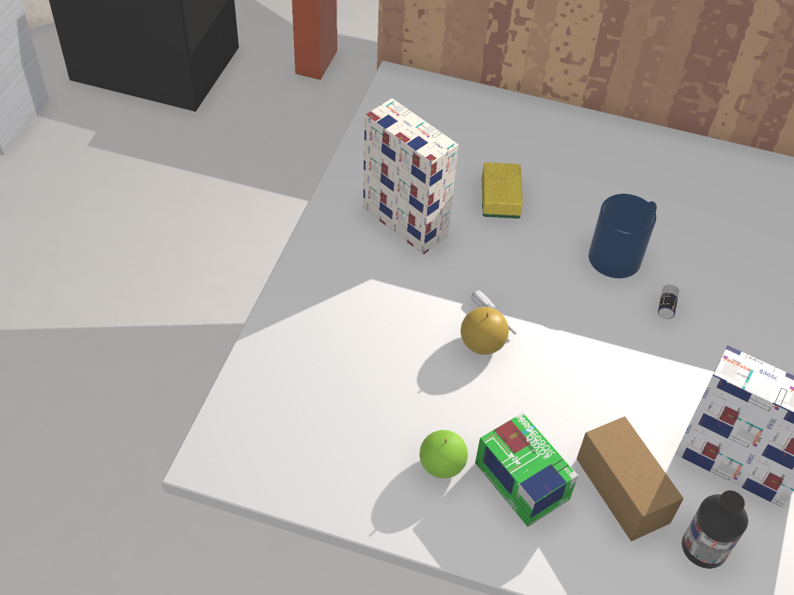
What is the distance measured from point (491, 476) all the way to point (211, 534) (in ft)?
3.438

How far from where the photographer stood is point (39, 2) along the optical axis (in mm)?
3312

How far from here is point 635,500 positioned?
1347 mm

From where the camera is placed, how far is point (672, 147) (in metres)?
1.879

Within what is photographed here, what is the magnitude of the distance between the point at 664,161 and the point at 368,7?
74.40 inches

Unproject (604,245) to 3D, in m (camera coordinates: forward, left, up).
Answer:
(1.640, -0.326, 0.081)

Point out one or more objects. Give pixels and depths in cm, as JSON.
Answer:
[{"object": "sponge", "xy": [502, 190], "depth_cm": 174.4}, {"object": "bottle", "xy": [715, 529], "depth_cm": 130.2}]

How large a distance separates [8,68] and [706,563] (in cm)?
235.0

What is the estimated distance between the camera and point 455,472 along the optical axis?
4.622ft

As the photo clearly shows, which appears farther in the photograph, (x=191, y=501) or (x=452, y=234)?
(x=191, y=501)

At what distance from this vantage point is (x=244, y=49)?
10.941 ft

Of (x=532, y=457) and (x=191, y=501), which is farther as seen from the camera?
(x=191, y=501)

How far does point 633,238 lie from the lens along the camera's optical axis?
1.604 metres

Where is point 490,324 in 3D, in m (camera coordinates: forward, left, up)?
(1.528, -0.137, -0.039)

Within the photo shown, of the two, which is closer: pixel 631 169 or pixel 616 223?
pixel 616 223

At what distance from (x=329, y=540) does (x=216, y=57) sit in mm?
2128

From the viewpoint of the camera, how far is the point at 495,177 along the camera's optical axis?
1762mm

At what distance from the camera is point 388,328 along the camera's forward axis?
159.8 centimetres
